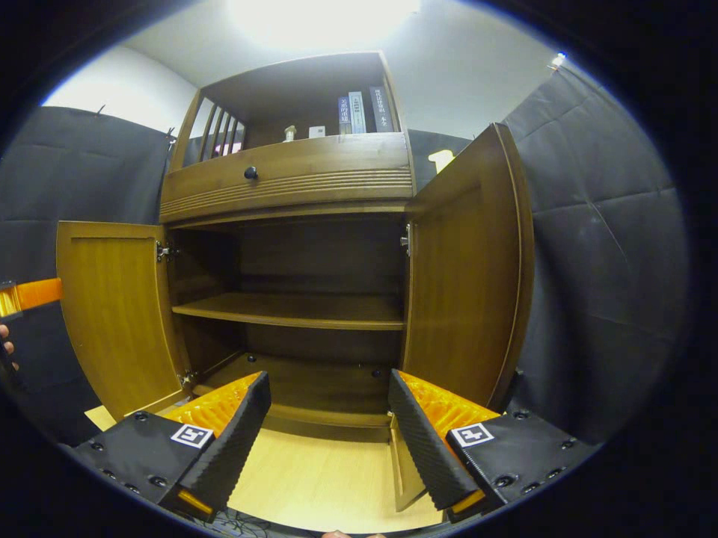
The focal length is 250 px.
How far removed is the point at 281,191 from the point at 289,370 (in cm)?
62.4

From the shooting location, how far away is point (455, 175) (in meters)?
0.181

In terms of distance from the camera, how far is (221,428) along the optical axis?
0.214 feet

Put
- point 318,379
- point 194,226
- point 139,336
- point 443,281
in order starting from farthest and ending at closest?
point 318,379, point 194,226, point 139,336, point 443,281

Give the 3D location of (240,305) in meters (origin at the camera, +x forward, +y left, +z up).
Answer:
(0.525, 0.287, -0.100)

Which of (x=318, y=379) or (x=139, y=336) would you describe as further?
(x=318, y=379)

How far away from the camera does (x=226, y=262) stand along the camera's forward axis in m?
0.703

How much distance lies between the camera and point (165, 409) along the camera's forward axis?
34.5cm

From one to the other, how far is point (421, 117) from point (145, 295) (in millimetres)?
1672

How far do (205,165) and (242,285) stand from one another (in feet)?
1.644

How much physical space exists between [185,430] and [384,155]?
1.468ft

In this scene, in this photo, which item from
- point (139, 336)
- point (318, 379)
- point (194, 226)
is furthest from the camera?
point (318, 379)

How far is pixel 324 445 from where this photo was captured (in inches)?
17.11

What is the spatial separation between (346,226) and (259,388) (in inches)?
26.07

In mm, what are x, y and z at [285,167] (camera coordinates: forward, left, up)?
(385, 128, 211)

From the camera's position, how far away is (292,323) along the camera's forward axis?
16.57 inches

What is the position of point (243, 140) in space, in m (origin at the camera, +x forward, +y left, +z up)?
(0.706, 0.417, 0.564)

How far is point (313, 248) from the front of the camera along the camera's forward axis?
0.748m

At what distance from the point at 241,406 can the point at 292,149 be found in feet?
1.468

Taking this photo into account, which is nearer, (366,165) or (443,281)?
(443,281)

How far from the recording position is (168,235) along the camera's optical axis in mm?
440

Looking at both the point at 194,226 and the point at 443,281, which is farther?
the point at 194,226

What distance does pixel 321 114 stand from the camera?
65.2cm
